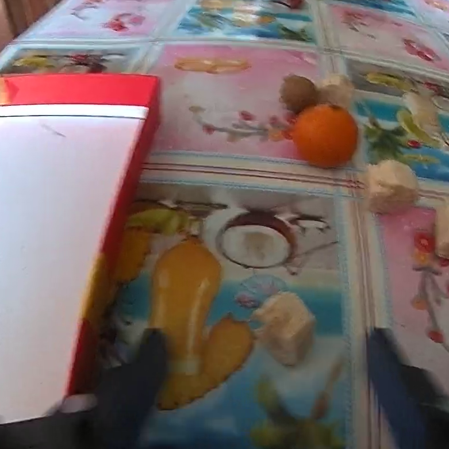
**Compared with the spot now at the image centre, does the orange located at <324, 134> slip out of the picture later or earlier when the camera turns right?**
later

**Does the right side of the frame lie nearer to the orange located at <324, 134> than the left side does?**
yes

